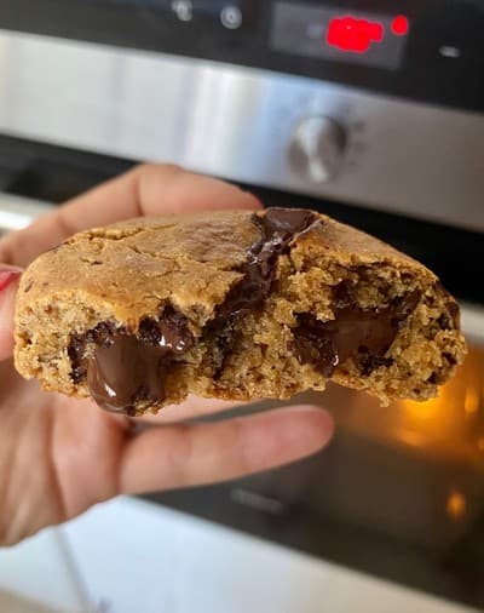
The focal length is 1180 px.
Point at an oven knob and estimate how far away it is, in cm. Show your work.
Location: (317, 148)
Edges: (310, 179), (326, 116)
Size in pixels = sqrt((326 - 310)^2 + (179 - 116)^2) = 65 px
Real size ≈ 4.4 cm
Depth = focal length * real size / size in pixels = 1180 * 4.4 / 65 = 79.9 cm
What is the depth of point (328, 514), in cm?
106.2
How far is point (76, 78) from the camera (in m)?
0.846
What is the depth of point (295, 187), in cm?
84.3
